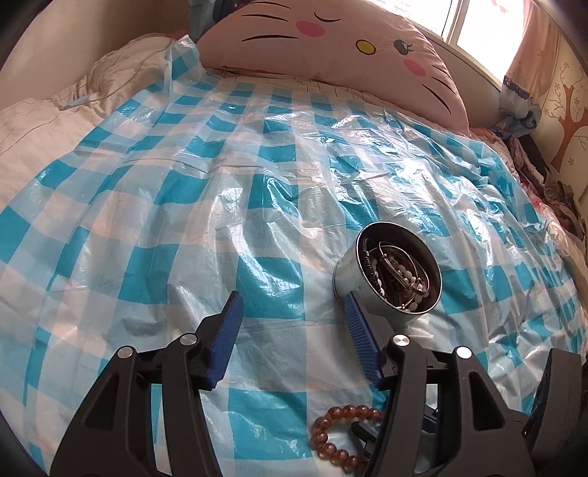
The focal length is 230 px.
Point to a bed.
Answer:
(33, 121)

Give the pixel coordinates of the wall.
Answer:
[573, 109]

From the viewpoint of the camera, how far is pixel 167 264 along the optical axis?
0.168 metres

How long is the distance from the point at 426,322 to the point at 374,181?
8.26 inches

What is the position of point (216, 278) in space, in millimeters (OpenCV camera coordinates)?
(-62, 31, 175)

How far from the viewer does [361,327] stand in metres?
0.092

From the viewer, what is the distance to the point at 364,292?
0.546 ft

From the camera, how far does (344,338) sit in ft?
0.566

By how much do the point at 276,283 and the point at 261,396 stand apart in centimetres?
9.2

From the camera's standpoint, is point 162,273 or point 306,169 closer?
point 162,273

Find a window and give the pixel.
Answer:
(477, 22)

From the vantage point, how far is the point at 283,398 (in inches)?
5.19

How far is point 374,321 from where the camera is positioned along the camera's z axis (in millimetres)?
91

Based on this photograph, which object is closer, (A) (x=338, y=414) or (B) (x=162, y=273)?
(A) (x=338, y=414)

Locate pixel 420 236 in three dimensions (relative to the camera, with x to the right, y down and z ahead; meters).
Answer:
(0.164, -0.005, 0.258)

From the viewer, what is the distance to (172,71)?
39.3 cm

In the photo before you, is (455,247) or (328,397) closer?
(328,397)

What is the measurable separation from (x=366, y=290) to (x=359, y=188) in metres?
0.180

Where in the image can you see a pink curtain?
[529, 48]

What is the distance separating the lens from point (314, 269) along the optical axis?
0.674 ft

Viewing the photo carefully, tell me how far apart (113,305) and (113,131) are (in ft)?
0.975

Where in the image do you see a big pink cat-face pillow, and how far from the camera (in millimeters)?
(330, 48), 545 millimeters
